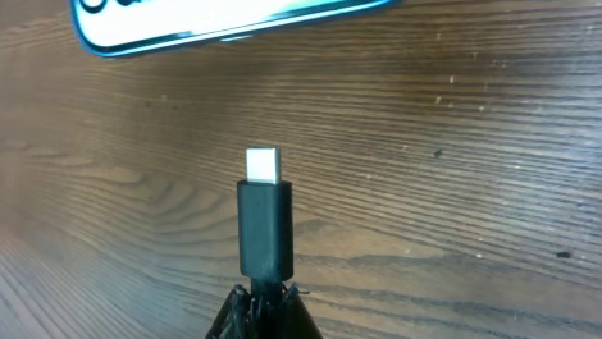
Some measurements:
What's the camera's distance to the spot at pixel (80, 266)? About 40.3cm
Quick one: depth of the spot at pixel (539, 161)? About 17.4cm
What's the z-distance of the spot at pixel (334, 319) from the camera? About 22.6cm
